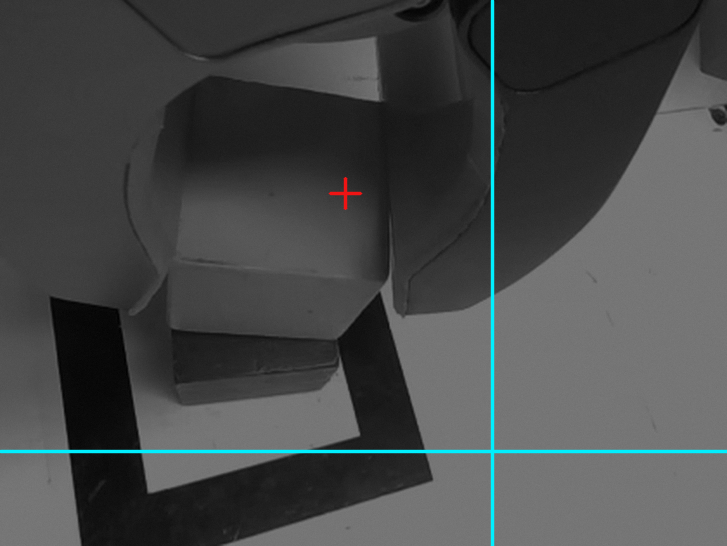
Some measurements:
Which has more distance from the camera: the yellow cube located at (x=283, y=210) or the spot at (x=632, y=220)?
The spot at (x=632, y=220)
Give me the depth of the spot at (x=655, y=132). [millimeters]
Around 265 millimeters
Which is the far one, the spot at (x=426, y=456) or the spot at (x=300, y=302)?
The spot at (x=426, y=456)
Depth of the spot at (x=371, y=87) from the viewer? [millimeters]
Around 247 millimeters
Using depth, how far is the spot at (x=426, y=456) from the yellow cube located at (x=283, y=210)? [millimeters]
Around 114 millimeters
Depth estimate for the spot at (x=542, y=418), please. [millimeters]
Around 218 millimeters
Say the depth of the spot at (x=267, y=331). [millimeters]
Around 157 millimeters
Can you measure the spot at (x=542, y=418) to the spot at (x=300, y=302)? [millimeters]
Around 116 millimeters
